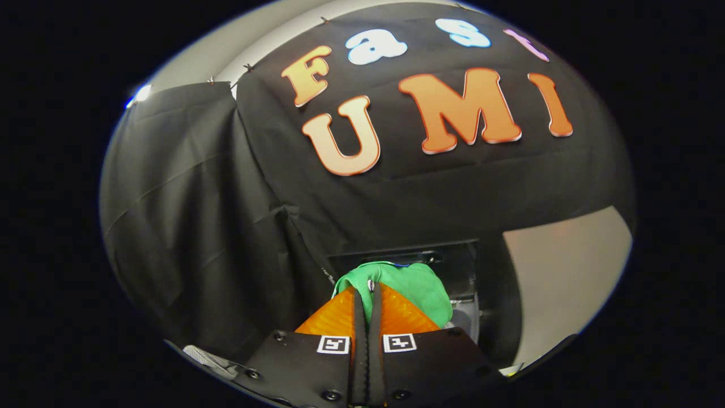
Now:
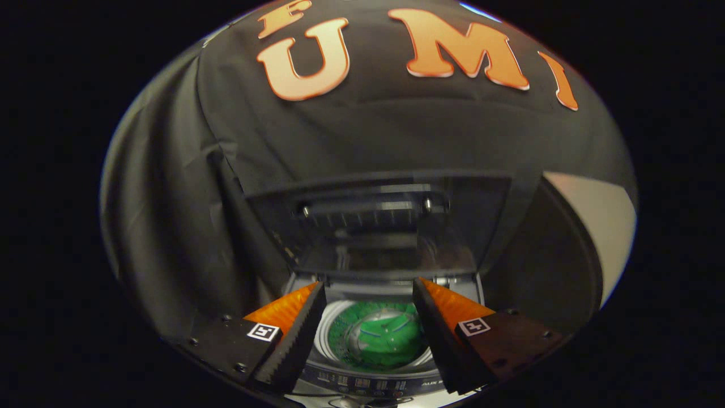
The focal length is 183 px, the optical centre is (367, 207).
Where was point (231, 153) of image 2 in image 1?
[295, 214]
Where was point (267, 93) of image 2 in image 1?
[318, 165]
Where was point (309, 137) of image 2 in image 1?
[357, 204]
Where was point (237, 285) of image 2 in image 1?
[295, 315]
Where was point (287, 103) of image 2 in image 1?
[336, 177]
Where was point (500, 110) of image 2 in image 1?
[498, 166]
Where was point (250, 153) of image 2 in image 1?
[309, 214]
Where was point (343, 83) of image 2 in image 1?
[377, 164]
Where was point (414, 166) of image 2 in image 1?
[437, 222]
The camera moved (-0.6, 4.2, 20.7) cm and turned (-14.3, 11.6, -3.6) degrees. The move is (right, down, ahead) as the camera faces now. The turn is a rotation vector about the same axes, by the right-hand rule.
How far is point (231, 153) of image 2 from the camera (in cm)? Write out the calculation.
In image 1: (295, 214)
Lens distortion: too large to triangulate
Depth ≈ 48.8 cm
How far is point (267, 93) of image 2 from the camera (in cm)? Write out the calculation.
In image 1: (318, 165)
Lens distortion: too large to triangulate
Depth ≈ 40.6 cm
